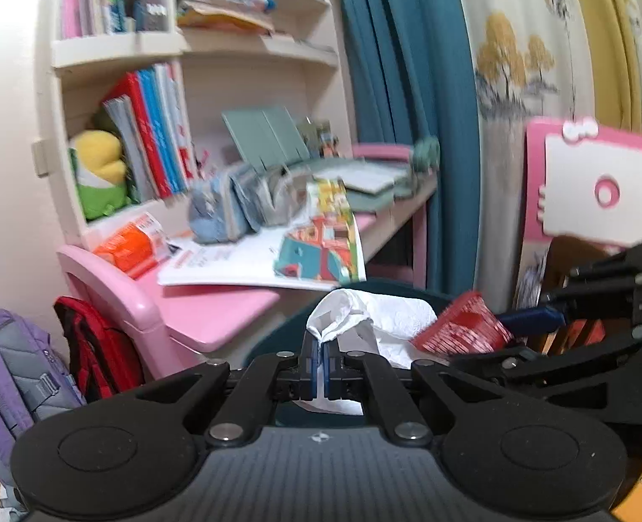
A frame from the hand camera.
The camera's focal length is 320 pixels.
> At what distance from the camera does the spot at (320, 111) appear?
1.250 meters
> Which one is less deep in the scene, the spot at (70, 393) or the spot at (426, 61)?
The spot at (70, 393)
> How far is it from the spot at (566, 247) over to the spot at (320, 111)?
1.140 meters
